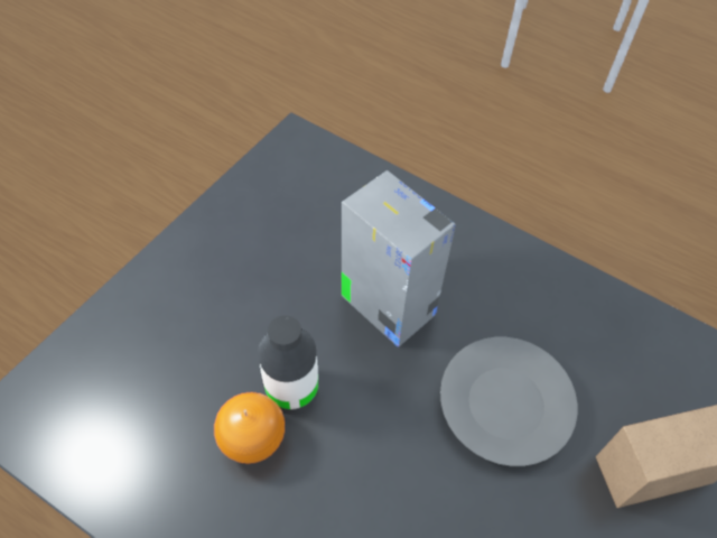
- distance from camera to the plate @ <509, 401>: 0.717 metres
- Euclidean the plate @ <509, 401>–the box @ <672, 454>: 0.171 metres
- the bottle @ <289, 365>–the spot at <506, 355> distance: 0.252 metres
- measured depth of the spot at <506, 355>: 0.740 metres
- the bottle @ <289, 365> distance from lens: 0.630 metres
